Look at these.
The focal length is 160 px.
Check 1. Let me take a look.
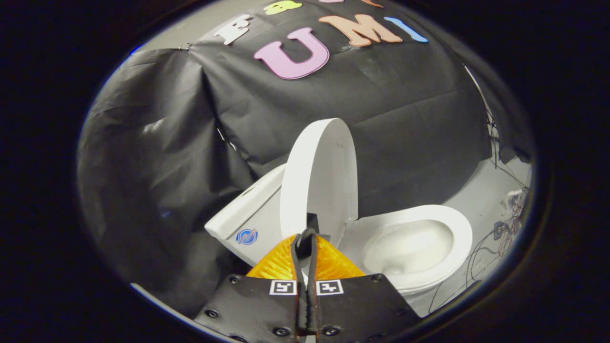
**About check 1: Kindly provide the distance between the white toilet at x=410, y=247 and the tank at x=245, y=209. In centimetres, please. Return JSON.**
{"answer_cm": 44.4}

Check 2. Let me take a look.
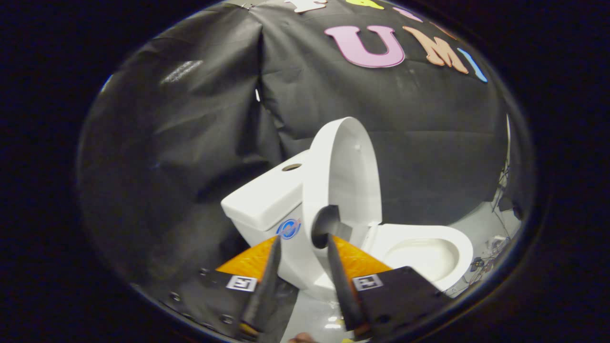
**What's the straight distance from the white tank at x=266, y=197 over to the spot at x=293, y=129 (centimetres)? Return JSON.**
{"answer_cm": 44.8}

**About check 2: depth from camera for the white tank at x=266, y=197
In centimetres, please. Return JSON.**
{"answer_cm": 21.5}

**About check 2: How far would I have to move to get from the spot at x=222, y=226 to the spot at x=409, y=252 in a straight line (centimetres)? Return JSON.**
{"answer_cm": 52.4}

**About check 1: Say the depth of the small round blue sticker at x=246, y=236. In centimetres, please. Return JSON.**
{"answer_cm": 28.3}

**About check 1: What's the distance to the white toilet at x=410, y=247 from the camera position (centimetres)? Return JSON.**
{"answer_cm": 32.9}

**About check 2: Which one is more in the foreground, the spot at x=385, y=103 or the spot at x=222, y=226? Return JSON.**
{"answer": "spot at x=222, y=226"}

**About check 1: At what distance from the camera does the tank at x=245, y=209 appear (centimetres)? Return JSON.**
{"answer_cm": 30.1}

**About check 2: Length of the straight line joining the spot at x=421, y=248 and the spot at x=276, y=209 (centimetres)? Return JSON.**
{"answer_cm": 46.5}

